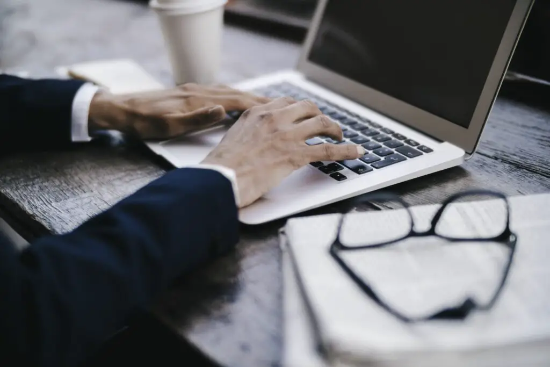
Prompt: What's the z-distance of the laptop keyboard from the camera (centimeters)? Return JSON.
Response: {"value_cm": 82.3}

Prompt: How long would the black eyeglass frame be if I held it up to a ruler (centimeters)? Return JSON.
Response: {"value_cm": 14.1}

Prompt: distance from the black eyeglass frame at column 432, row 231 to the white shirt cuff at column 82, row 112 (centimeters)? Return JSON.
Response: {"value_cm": 42.3}

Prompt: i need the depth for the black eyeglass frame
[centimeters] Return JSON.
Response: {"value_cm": 64.6}

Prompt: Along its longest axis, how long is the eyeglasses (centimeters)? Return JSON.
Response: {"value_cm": 14.9}

